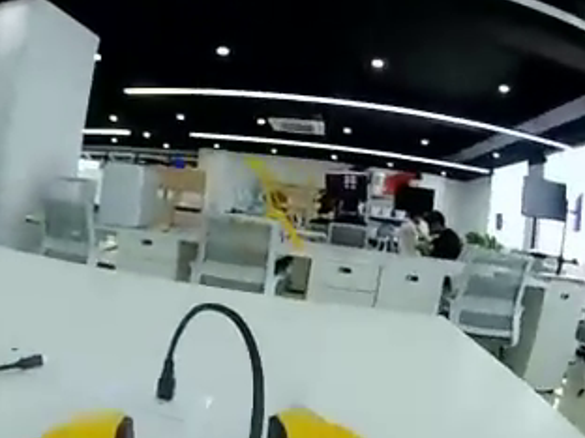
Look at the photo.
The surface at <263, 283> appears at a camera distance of 217 cm.
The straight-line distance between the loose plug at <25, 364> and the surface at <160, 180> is 234 cm.
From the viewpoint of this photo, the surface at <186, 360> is 46 cm away.
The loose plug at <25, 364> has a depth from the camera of 32 cm.
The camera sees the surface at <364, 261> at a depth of 220 cm.
